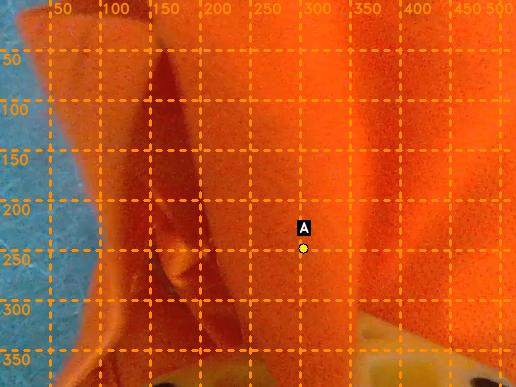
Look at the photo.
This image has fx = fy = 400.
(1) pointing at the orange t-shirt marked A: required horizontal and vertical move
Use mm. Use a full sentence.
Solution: To line the gripper up with the orange t-shirt marked A, it should move 4 mm to the left and 29 mm up.
